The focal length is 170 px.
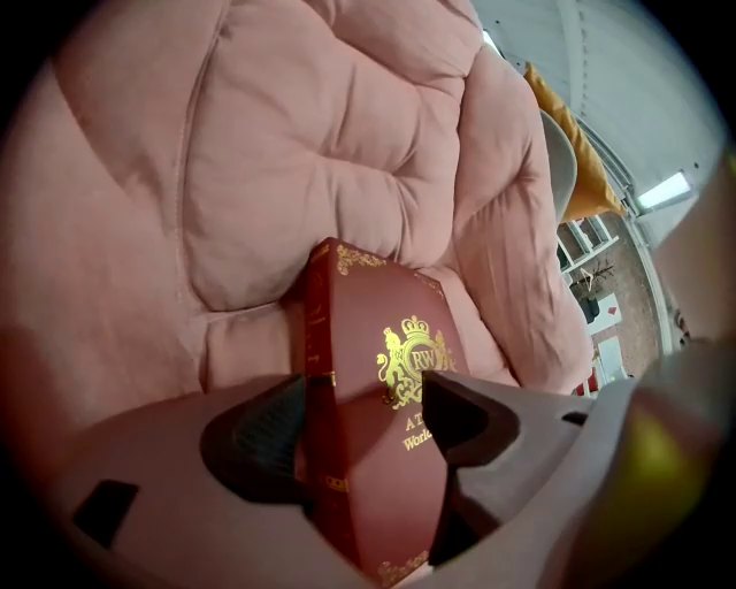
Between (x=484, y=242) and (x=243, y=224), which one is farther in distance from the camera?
(x=484, y=242)

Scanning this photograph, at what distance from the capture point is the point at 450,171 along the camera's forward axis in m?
0.219

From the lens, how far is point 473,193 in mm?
242

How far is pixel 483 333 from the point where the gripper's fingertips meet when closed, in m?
0.230

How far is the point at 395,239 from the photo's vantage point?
21.4 cm

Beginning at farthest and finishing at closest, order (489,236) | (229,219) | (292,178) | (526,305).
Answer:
(489,236) → (526,305) → (292,178) → (229,219)

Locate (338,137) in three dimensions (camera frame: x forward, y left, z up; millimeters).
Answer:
(135, 28, 151)

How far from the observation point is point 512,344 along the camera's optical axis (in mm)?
226

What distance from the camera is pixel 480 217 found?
0.252 metres

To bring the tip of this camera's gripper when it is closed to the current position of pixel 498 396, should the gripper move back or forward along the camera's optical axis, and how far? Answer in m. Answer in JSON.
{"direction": "back", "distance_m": 0.062}

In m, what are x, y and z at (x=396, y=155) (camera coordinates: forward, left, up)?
(0.183, -0.036, 0.171)

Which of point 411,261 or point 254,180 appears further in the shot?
point 411,261

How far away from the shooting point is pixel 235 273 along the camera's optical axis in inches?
4.25

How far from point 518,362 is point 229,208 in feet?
1.332

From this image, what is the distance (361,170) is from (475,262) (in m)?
0.227

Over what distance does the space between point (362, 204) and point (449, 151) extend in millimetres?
172

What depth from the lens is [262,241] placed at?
113mm

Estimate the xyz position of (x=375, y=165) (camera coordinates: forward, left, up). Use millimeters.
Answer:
(184, -10, 155)

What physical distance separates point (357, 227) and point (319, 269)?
7.4 centimetres

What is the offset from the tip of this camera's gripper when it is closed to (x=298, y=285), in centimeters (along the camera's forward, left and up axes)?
(4.4, 7.1, 5.9)

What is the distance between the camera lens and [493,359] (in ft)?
0.772

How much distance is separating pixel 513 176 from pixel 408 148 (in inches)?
7.76

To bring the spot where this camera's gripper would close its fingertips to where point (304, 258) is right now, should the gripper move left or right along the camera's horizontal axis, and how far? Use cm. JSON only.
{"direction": "left", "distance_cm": 6.2}

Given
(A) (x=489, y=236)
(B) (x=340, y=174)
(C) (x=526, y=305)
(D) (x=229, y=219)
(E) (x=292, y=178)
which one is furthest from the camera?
(A) (x=489, y=236)

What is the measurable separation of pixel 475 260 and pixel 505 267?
50 mm

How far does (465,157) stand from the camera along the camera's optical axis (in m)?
0.218
